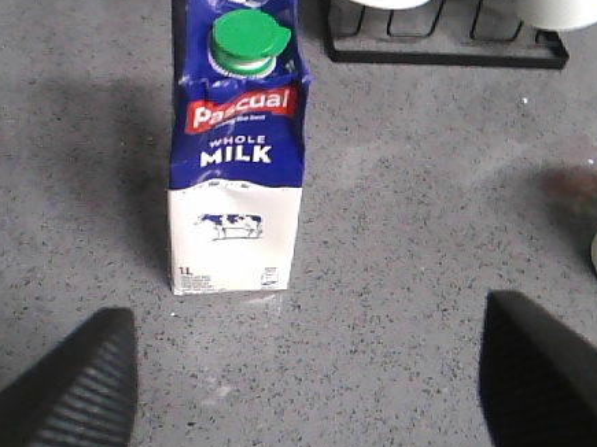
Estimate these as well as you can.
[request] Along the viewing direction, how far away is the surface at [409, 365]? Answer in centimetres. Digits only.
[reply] 42.7
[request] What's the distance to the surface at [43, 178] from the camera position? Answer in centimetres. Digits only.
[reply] 48.7
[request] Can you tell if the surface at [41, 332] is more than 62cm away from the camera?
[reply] No
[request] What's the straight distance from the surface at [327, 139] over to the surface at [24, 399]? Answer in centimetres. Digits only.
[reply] 46.2
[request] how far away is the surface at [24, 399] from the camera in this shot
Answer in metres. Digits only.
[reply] 0.087
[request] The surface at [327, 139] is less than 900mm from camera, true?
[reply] Yes
